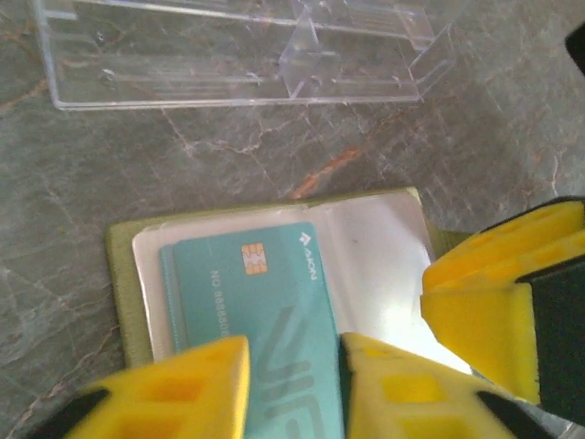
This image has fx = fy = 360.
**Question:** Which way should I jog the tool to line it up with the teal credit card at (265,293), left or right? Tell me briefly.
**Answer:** Easy: left.

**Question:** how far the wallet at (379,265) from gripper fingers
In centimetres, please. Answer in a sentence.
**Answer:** It's 8.4 centimetres.

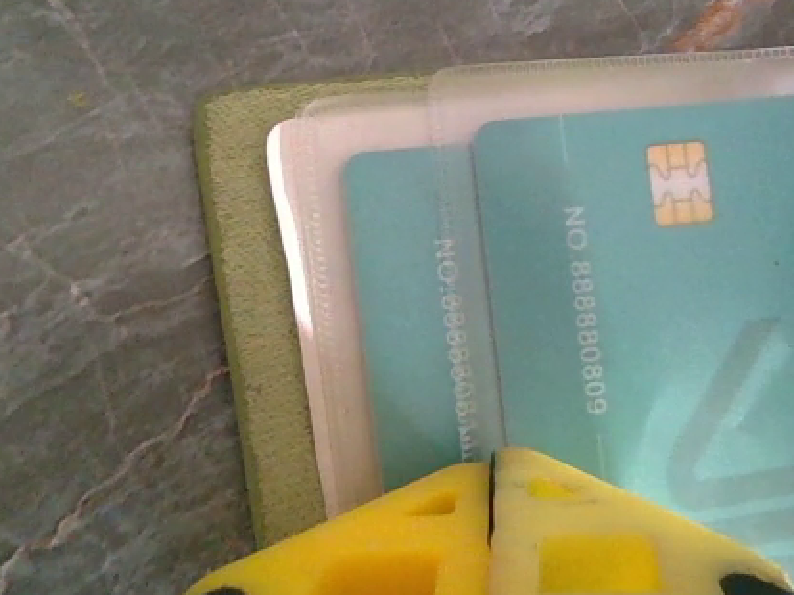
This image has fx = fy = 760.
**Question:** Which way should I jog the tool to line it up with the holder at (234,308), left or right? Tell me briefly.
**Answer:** Easy: left.

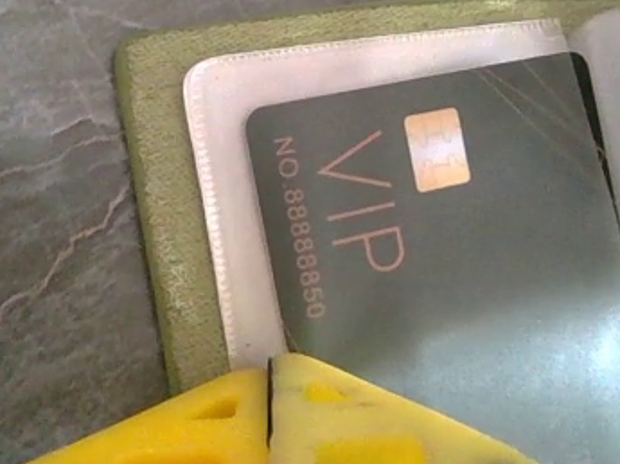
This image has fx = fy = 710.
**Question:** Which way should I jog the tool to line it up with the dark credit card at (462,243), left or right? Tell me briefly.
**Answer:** Easy: right.

